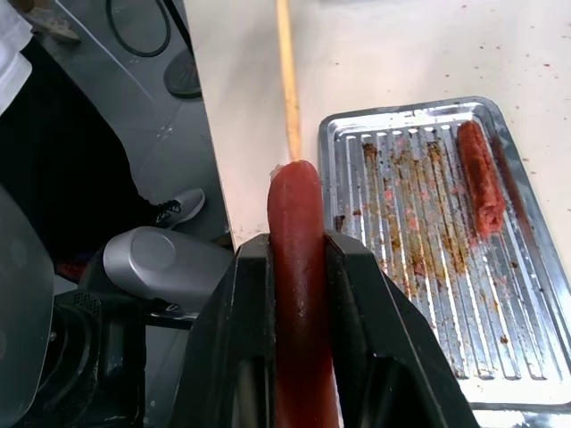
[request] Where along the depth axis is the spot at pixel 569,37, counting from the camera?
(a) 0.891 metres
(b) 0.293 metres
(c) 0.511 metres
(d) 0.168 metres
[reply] (b) 0.293 metres
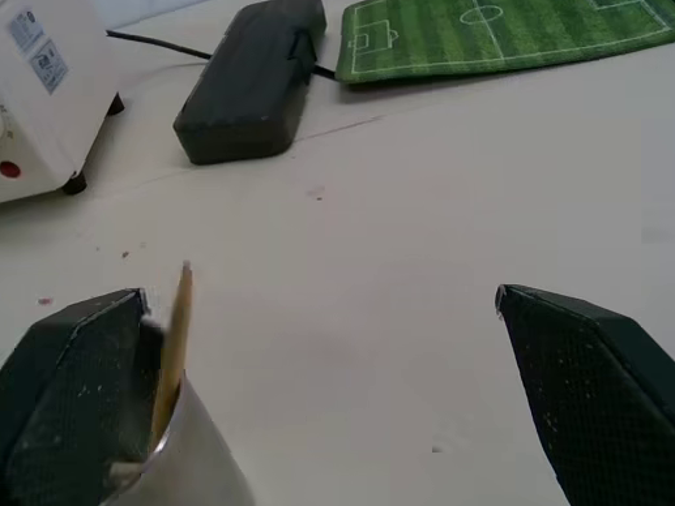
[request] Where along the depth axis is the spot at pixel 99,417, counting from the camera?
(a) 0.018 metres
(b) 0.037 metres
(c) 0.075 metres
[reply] (c) 0.075 metres
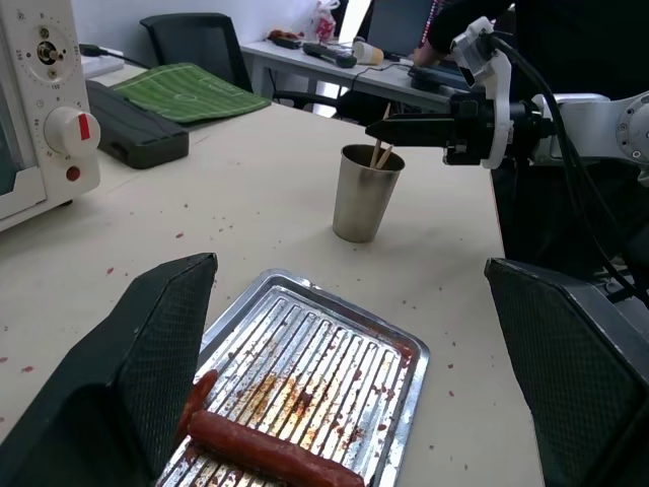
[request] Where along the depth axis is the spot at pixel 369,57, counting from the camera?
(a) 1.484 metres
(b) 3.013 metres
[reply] (a) 1.484 metres
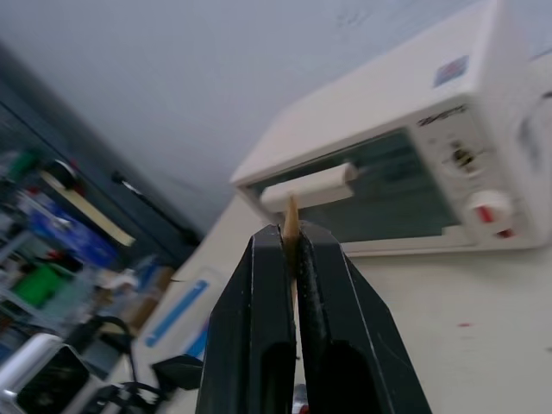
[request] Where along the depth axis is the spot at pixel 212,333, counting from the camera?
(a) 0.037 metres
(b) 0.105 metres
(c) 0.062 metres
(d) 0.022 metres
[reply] (c) 0.062 metres
